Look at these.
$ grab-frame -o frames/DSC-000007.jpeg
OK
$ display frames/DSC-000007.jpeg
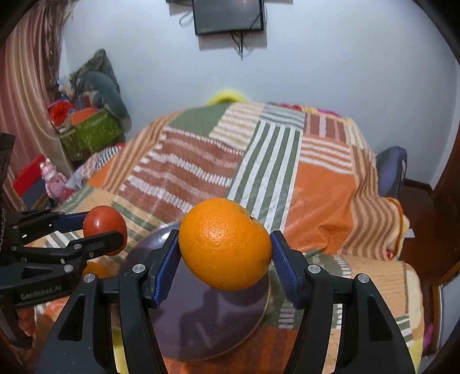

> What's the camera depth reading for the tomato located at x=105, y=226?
13.4 centimetres
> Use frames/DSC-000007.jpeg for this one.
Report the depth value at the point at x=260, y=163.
32.5 centimetres
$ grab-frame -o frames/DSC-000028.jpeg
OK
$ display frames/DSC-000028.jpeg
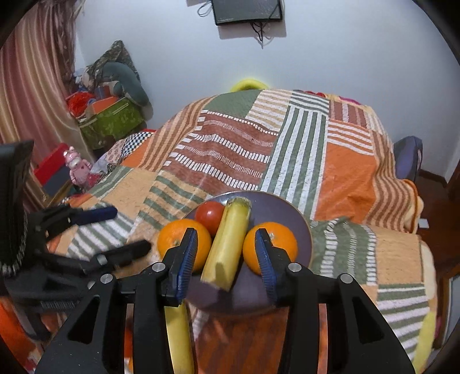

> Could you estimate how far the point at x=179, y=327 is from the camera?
14.3 centimetres
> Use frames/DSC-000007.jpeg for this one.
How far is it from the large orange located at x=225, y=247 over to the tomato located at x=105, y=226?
11.8 centimetres
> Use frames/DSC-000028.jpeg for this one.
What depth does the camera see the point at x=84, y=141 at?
118.2 centimetres
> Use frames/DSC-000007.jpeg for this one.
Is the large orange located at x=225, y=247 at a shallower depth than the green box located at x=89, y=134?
yes
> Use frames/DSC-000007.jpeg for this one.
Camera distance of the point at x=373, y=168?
32.8 centimetres
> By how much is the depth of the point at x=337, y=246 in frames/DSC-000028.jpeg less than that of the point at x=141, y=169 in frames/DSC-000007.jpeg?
12.7 centimetres
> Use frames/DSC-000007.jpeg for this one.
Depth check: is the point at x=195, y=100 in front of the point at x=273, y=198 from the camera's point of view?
no
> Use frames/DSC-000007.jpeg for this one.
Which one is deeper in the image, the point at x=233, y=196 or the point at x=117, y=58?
the point at x=117, y=58
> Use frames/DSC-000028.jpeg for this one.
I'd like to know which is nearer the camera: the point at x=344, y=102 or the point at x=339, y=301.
the point at x=339, y=301
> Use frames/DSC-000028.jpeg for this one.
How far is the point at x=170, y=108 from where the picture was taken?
133.5 centimetres
